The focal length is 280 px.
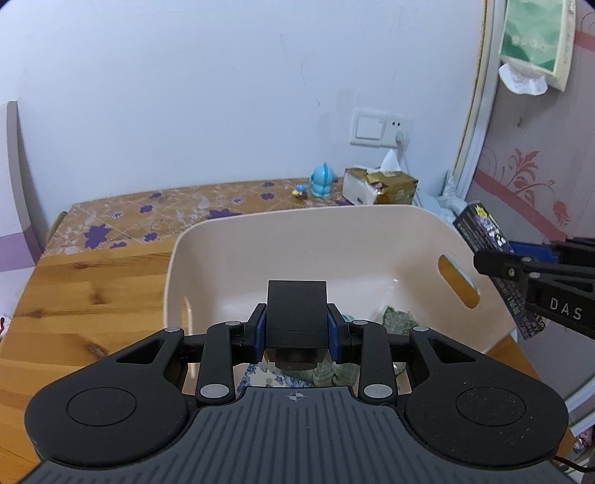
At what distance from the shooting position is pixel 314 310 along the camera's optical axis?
132mm

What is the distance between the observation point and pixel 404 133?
62.6 centimetres

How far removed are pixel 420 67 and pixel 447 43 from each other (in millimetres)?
124

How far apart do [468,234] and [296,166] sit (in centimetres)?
49.3

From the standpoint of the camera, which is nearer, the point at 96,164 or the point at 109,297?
the point at 109,297

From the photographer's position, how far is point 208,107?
48.7 centimetres

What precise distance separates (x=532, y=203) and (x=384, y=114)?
460mm

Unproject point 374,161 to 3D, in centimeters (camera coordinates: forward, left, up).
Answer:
(67.3, -20.0, 21.4)

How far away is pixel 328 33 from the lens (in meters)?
0.449

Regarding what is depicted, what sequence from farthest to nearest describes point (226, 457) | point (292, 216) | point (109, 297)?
point (109, 297) → point (292, 216) → point (226, 457)

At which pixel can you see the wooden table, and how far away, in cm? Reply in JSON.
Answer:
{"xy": [86, 298], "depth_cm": 30.2}

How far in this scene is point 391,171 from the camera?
1.827 feet

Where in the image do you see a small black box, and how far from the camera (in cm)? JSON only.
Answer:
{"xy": [296, 309], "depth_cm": 13.2}

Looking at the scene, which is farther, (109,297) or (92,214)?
(92,214)

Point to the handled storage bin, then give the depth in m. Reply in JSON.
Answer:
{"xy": [283, 242], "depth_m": 0.303}

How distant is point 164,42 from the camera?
1.232ft

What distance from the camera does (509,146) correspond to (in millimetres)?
561

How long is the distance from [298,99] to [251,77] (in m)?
0.109

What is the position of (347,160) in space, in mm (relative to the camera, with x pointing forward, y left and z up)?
(652, -125, 205)

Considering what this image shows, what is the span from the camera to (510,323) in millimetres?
191
